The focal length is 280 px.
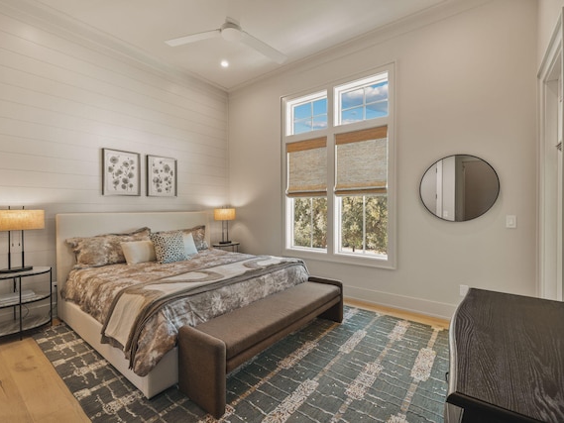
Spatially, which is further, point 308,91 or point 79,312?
point 308,91

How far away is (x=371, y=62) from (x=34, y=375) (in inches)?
182

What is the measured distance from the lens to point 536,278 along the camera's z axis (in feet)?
8.72

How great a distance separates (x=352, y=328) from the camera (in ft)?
9.76

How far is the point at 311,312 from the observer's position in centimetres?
267

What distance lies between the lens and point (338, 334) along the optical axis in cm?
285

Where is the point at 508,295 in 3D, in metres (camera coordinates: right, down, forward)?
(1.35, 0.50, 1.66)

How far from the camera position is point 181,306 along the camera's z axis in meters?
2.10

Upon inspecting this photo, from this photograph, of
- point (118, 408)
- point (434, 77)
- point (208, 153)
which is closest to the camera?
point (118, 408)

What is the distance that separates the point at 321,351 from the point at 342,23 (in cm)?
362

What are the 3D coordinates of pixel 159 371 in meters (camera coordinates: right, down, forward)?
(-0.83, 1.09, 1.94)

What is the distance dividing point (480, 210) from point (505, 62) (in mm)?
1495

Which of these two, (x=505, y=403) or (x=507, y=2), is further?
(x=507, y=2)

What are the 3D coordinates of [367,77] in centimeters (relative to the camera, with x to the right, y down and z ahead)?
(112, -176, 370)

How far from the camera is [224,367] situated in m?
1.75

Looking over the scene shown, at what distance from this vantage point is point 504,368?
92 cm

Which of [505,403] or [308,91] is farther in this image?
[308,91]

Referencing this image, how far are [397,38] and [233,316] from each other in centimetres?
365

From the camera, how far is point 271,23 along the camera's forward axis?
11.0 ft

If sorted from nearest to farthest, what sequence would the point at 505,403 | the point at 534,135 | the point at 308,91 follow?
the point at 505,403 → the point at 534,135 → the point at 308,91

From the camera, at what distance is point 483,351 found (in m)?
1.03

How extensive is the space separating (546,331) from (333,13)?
345 cm

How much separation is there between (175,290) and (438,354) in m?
2.27
